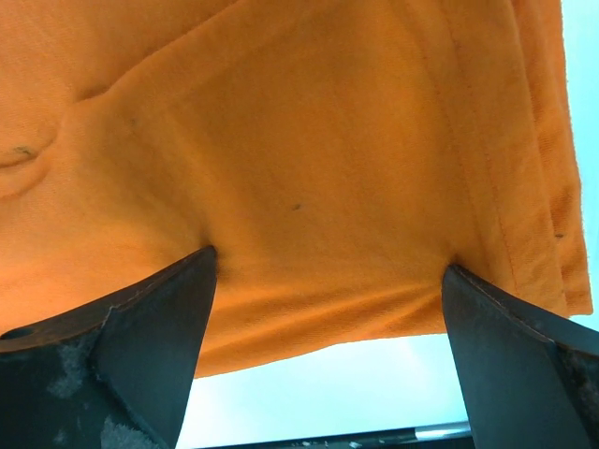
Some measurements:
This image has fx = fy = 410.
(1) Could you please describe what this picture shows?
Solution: A close-up view shows a slightly wrinkled orange cloth with a stitched edge lying on a pale surface, with two dark gripper fingers at the bottom corners.
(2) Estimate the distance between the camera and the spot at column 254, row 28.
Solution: That's 4.0 inches.
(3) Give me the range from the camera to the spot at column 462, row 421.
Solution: Roughly 8.8 inches from the viewpoint.
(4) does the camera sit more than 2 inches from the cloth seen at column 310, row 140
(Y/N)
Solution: Y
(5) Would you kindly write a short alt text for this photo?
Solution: Two dark gripper fingers reach toward an orange cloth on a pale surface.
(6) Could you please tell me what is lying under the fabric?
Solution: A pale, whitish-blue surface.
